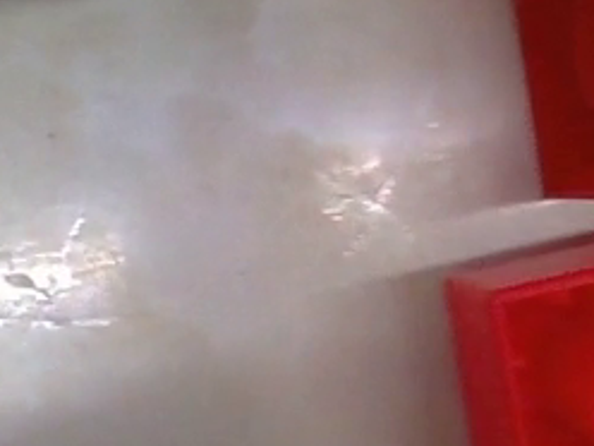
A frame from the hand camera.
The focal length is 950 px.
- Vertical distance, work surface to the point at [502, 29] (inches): 0.0
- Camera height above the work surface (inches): 4.7
